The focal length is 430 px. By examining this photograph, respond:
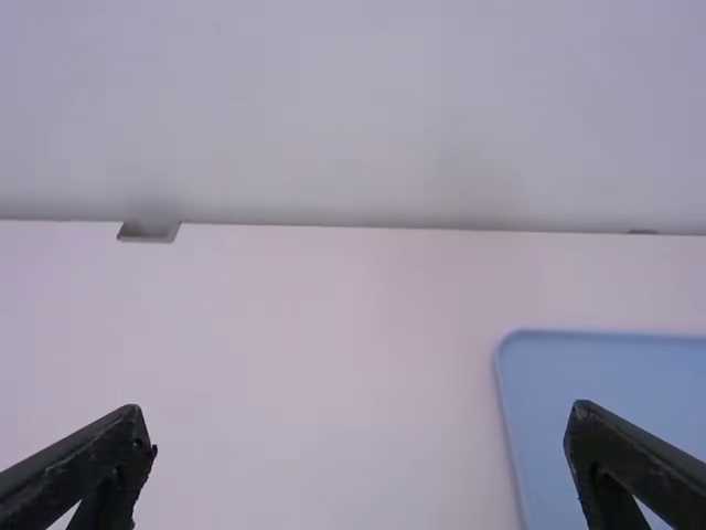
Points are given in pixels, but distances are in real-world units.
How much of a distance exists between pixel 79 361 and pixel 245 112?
0.893ft

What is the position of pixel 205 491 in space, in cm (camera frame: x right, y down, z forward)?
(-10.7, 16.0, 31.0)

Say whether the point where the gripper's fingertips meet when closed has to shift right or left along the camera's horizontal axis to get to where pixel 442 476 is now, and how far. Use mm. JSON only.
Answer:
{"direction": "right", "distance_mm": 65}

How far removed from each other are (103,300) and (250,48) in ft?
0.901

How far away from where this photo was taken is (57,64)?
38.7cm

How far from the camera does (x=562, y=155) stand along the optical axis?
1.462 feet

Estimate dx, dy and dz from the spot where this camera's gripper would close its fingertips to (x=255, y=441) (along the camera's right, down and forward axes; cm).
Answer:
(-7.7, 9.8, 23.9)

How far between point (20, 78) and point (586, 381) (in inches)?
22.77

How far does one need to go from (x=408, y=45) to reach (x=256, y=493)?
377mm

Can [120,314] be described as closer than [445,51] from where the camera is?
No

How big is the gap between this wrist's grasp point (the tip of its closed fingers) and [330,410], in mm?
269

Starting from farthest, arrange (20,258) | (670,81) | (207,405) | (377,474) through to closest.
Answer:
(20,258)
(670,81)
(207,405)
(377,474)

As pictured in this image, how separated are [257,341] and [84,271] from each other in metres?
0.207

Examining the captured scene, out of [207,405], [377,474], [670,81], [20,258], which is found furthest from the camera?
[20,258]

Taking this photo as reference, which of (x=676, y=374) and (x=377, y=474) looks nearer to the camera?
(x=377, y=474)

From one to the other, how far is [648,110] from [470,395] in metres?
0.319

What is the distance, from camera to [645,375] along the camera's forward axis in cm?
37.3

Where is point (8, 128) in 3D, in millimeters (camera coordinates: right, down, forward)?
(-352, -144, 435)

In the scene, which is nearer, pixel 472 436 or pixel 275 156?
pixel 472 436

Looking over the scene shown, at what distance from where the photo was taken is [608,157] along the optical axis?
44.6 centimetres

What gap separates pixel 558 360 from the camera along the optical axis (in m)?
0.381

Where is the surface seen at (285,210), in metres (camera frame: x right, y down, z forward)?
(-0.081, -0.070, 0.507)

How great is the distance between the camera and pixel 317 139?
438 millimetres

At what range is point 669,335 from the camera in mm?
399

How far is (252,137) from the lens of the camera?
439mm

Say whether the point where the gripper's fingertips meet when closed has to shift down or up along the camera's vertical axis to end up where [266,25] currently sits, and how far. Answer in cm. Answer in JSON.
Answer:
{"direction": "up", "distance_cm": 23.9}

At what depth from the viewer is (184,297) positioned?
1.387 ft
